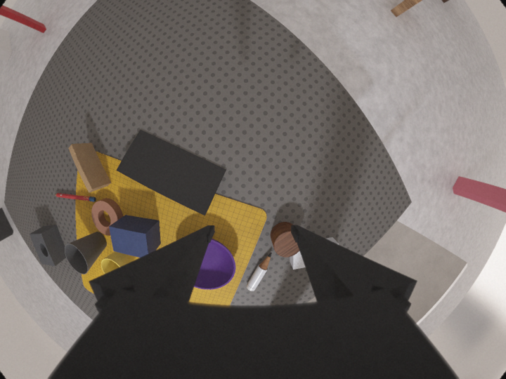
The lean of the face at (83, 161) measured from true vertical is 0°.
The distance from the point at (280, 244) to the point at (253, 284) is 11 cm.
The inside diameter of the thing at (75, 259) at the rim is 6 cm.
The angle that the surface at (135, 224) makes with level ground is 90°.
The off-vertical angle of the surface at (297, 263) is 89°.
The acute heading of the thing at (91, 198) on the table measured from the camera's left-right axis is 4°.
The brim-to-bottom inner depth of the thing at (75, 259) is 8 cm.
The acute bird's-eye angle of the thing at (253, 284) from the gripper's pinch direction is 65°.
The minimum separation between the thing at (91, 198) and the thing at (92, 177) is 4 cm.
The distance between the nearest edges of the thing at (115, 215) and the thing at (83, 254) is 2 cm.
